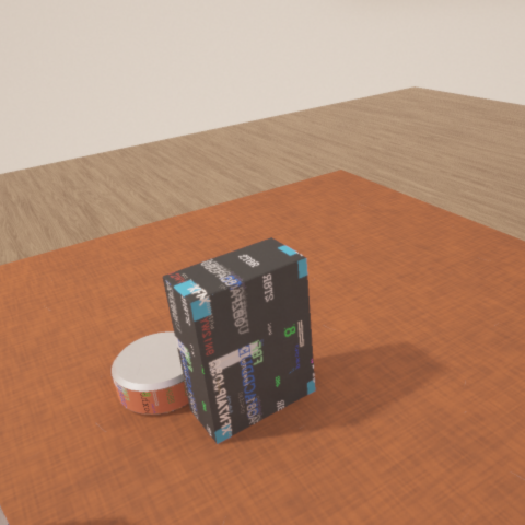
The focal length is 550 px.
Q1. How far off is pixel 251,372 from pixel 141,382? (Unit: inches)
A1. 4 inches

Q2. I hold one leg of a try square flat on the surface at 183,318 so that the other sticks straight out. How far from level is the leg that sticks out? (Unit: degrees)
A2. 0 degrees

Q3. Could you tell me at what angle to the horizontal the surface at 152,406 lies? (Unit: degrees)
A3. 90 degrees

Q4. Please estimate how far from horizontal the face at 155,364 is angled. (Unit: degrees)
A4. 0 degrees

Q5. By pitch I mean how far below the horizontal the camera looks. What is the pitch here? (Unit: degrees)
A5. 28 degrees

